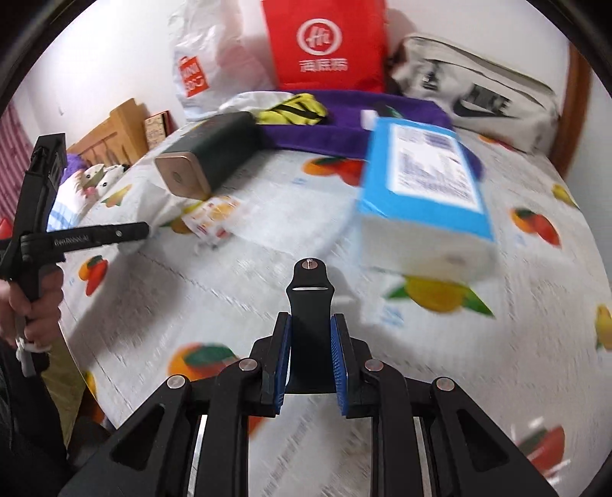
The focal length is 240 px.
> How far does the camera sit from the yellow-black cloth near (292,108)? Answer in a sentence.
The yellow-black cloth near (292,108) is at a depth of 311 mm.
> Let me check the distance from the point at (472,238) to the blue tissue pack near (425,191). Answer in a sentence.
The point at (472,238) and the blue tissue pack near (425,191) are 42 mm apart.
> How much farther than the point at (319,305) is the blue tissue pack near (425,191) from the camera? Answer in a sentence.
With the point at (319,305) set to zero depth, the blue tissue pack near (425,191) sits at 21 mm.
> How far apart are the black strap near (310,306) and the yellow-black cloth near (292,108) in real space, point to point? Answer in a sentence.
The segment joining the black strap near (310,306) and the yellow-black cloth near (292,108) has a length of 326 mm.
